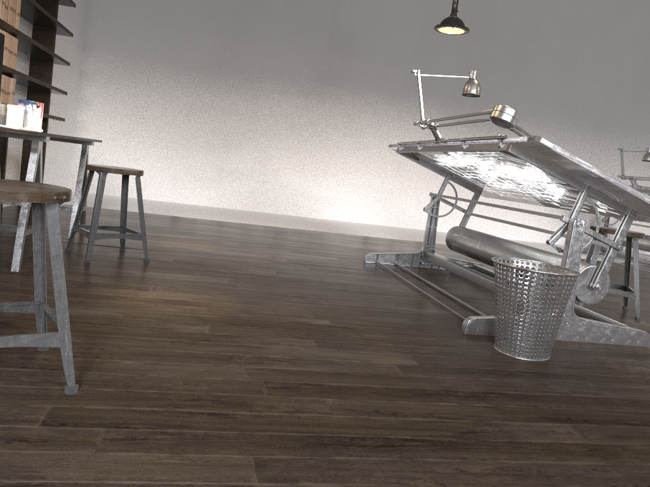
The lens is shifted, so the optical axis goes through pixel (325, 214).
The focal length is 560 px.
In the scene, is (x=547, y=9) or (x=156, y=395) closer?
(x=156, y=395)

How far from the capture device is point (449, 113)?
304 inches

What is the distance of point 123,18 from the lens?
22.3 ft

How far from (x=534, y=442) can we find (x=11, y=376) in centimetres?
143

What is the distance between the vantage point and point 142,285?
106 inches

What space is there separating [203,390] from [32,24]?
4542mm

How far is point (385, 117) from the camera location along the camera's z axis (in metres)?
7.56

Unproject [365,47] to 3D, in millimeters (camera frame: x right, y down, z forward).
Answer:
(532, -2196, 7417)

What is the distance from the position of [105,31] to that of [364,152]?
3.55m

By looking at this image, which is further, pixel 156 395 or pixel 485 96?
pixel 485 96

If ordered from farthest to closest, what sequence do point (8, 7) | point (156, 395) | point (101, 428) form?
point (8, 7)
point (156, 395)
point (101, 428)

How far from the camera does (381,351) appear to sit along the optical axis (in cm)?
215

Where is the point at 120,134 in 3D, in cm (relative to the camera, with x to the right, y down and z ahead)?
(-252, -99, 694)

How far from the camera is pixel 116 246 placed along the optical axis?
3.60 metres

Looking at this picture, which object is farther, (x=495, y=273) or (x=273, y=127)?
(x=273, y=127)

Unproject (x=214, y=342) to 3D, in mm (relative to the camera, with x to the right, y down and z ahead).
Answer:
(-395, 457, 2007)

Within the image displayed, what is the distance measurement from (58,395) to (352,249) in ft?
11.7

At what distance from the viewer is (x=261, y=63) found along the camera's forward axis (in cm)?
718

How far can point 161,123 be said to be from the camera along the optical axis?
702 centimetres

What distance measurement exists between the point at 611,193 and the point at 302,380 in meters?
1.75

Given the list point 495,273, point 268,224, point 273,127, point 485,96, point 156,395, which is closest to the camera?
point 156,395

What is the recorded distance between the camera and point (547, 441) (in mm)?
1542

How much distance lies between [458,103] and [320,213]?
244 centimetres
